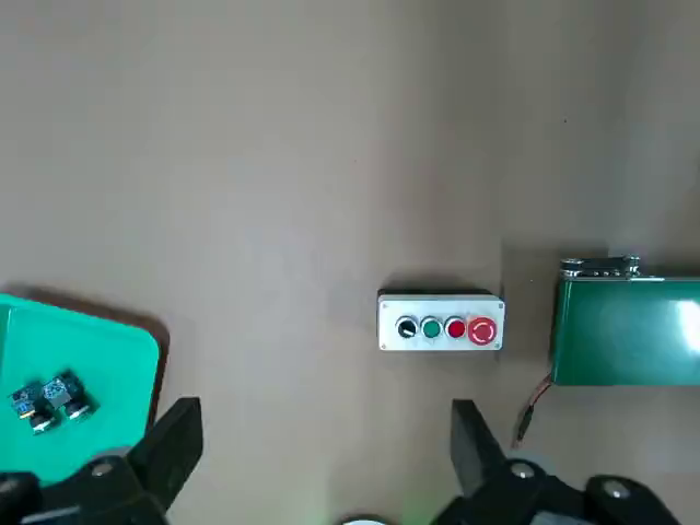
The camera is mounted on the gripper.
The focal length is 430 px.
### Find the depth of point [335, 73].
581 millimetres

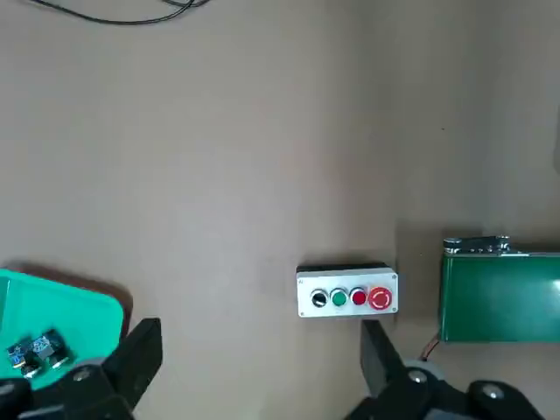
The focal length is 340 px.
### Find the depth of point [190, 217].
632 millimetres

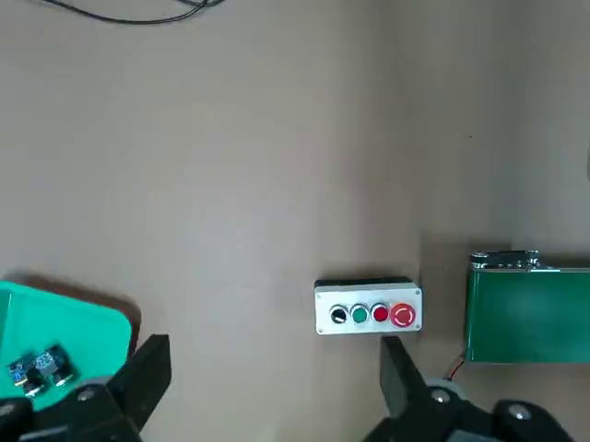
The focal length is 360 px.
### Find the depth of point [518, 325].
572 millimetres

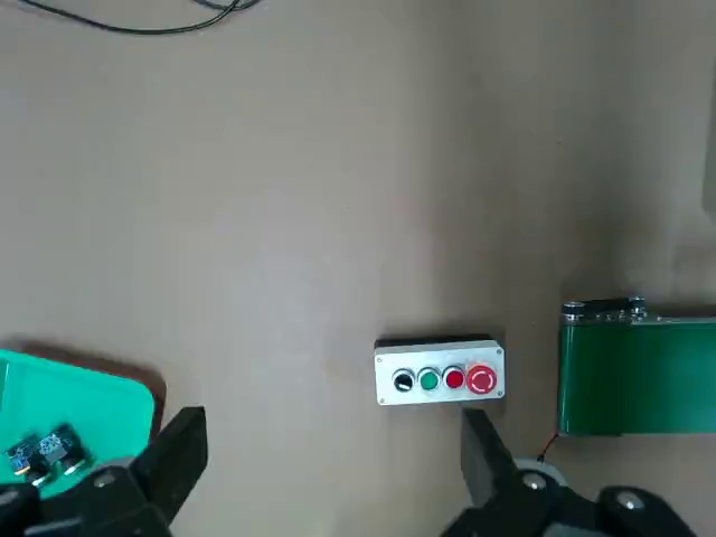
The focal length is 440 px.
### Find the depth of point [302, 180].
610 millimetres

